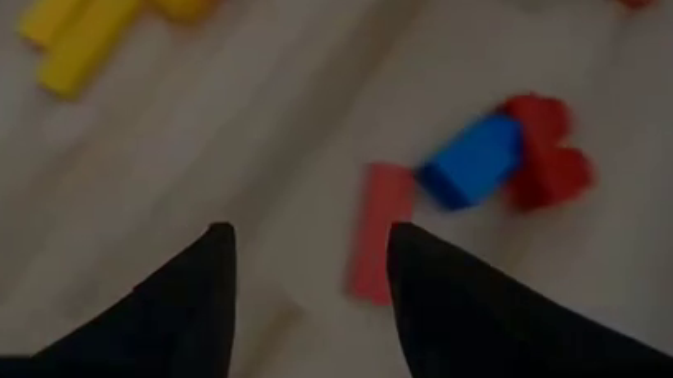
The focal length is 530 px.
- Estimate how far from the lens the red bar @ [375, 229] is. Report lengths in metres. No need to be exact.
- 0.29 metres
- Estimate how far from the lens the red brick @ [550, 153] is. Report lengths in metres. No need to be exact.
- 0.29 metres
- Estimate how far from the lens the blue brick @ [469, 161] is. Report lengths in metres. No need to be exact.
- 0.28 metres
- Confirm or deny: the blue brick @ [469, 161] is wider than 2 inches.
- nope
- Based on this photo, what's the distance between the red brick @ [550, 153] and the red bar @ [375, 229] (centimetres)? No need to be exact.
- 10 centimetres
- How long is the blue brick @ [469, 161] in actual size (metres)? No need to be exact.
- 0.06 metres
